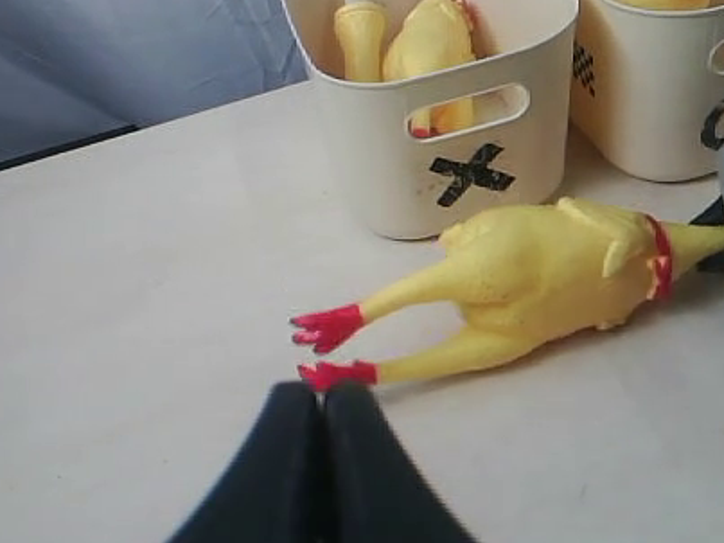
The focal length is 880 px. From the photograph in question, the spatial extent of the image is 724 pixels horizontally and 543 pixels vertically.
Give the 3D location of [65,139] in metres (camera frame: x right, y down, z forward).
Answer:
(-0.373, -0.166, 1.089)

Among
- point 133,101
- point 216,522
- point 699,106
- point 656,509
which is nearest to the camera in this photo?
point 216,522

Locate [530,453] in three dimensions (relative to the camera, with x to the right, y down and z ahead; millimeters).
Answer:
(93, 100, 505)

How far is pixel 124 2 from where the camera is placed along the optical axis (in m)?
0.88

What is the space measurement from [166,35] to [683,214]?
56.0 cm

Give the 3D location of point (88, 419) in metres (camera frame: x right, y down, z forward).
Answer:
(-0.174, 0.094, 0.566)

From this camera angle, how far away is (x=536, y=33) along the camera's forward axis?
2.132 feet

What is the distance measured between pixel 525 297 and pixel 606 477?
0.344ft

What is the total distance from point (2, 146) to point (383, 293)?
30.56 inches

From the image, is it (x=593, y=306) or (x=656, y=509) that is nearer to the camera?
(x=656, y=509)

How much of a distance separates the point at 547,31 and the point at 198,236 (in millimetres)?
299

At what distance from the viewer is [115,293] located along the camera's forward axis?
2.114 feet

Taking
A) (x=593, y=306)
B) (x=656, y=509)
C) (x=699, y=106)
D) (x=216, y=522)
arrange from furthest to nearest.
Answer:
(x=699, y=106), (x=593, y=306), (x=656, y=509), (x=216, y=522)

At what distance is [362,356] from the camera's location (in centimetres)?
56.8

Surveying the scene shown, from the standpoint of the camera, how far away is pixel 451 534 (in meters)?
0.08

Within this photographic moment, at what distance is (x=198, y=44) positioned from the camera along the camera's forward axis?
3.031 ft

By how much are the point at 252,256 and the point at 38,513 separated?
0.746 ft

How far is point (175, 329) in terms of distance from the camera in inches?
24.04

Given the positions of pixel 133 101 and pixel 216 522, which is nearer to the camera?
pixel 216 522

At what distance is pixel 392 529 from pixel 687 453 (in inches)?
17.71

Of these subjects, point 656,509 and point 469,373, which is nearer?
point 656,509

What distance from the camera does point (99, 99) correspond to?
103.7 cm

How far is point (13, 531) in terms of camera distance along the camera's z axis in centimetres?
51.6
